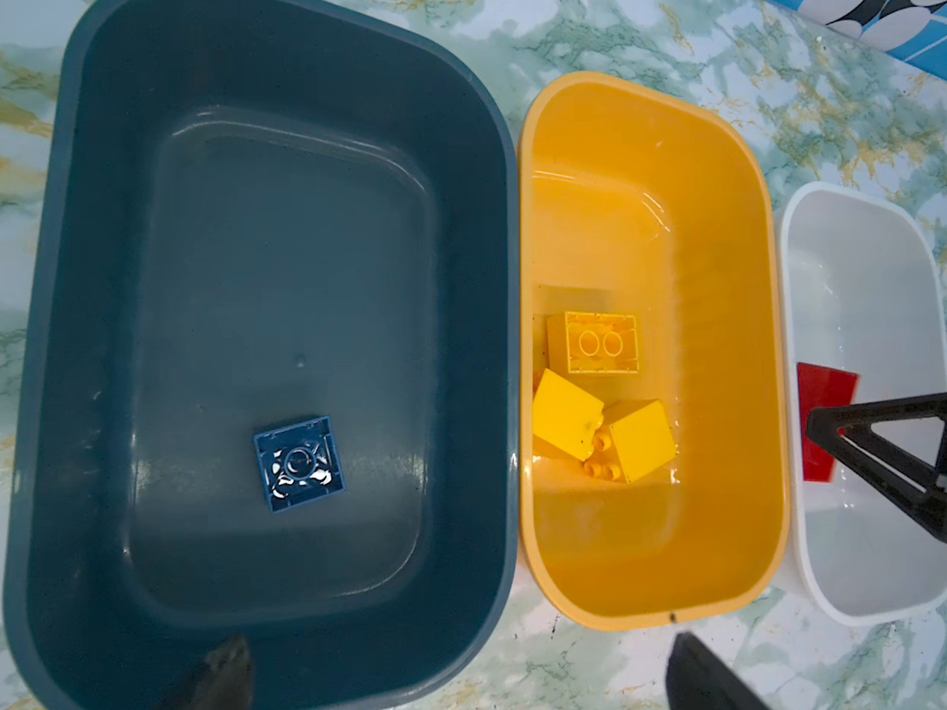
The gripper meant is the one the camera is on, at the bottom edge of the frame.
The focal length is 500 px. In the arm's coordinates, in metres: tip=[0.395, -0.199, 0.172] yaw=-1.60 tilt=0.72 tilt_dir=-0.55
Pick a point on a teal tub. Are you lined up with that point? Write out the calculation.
Teal tub: at (77, 342)
Spot straight below the gripper: (314, 539)
Offset right in the image ~ -0.088 m
Offset up in the image ~ 0.071 m
Image right, in the arm's axes = (cos(yaw), sin(yaw)) = (cos(-1.60), sin(-1.60)) = (-0.029, -1.000)
Image up, in the arm's axes = (-sin(yaw), cos(yaw)) = (1.000, -0.029)
Move = offset right * image right + offset up * image up = -0.088 * (-0.029, -1.000) + 0.071 * (1.000, -0.029) = (0.074, 0.086) m
Goal = tip + move = (0.395, -0.199) + (0.074, 0.086) = (0.469, -0.113) m
Distance to move = sqrt(0.074**2 + 0.086**2) = 0.113 m
Lined up (within 0.02 m)? 0.113 >= 0.02, so no
